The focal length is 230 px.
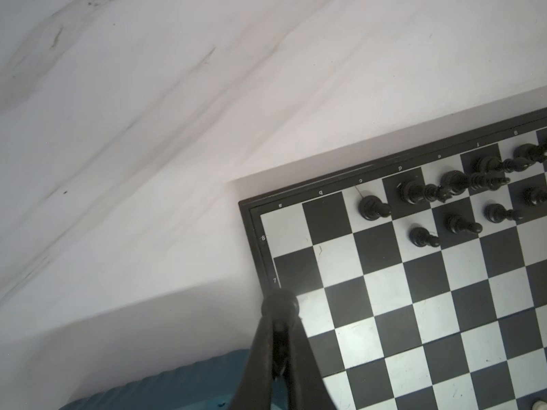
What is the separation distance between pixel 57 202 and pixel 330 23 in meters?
0.289

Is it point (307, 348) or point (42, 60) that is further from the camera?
point (42, 60)

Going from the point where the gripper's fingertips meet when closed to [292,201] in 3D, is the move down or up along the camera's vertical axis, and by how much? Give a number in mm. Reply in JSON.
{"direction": "up", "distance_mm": 52}

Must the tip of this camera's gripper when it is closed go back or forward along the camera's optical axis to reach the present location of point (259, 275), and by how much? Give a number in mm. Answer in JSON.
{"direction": "forward", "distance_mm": 101}

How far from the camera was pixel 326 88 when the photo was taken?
209 mm

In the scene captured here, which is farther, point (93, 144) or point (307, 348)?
point (93, 144)

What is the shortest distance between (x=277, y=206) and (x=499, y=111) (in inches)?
9.02

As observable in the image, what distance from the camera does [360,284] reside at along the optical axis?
0.650 ft

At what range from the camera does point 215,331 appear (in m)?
0.220

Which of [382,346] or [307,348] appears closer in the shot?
[307,348]

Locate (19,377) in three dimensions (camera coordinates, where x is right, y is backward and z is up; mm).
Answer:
(-232, -223, -147)

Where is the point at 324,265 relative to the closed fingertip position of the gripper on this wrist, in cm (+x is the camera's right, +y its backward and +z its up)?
(4.1, -10.2, 0.0)

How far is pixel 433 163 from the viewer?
0.632ft

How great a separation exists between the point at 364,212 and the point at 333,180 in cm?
3.5

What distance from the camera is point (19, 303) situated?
21.9 centimetres

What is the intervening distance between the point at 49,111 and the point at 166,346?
8.82 inches

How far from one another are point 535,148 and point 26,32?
441 mm

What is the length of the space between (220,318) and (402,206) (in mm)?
189

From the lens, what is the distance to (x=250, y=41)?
20.6cm

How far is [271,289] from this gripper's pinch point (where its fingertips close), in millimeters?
104

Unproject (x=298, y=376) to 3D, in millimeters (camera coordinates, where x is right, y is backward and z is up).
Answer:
(7, -65, -44)

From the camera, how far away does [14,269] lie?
217 mm

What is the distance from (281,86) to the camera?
208 millimetres

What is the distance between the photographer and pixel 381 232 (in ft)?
0.640

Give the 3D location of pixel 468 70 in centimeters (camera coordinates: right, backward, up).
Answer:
(18.4, -20.8, 11.8)
